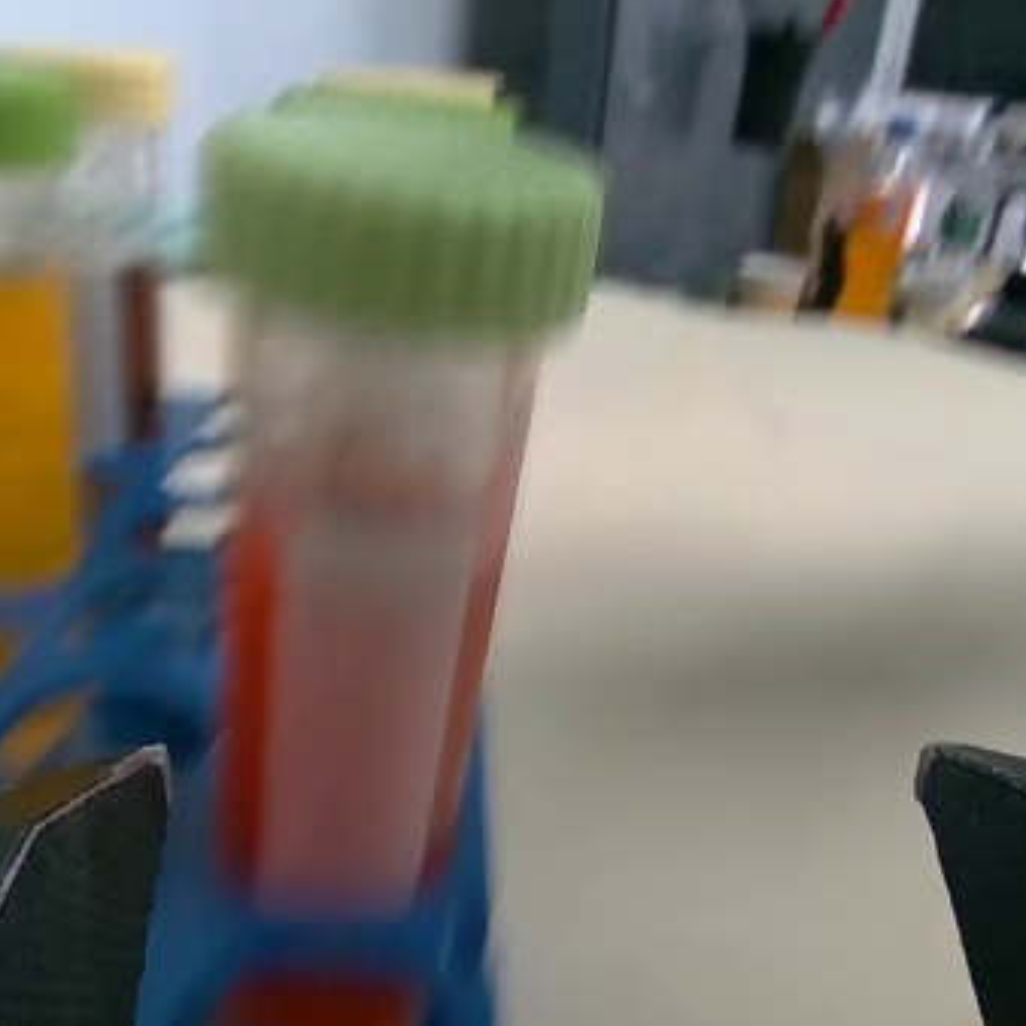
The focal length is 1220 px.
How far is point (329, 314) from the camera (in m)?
0.08
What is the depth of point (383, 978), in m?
0.12
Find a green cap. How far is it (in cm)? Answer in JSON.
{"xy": [396, 226], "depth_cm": 7.9}
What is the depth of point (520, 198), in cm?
8.0
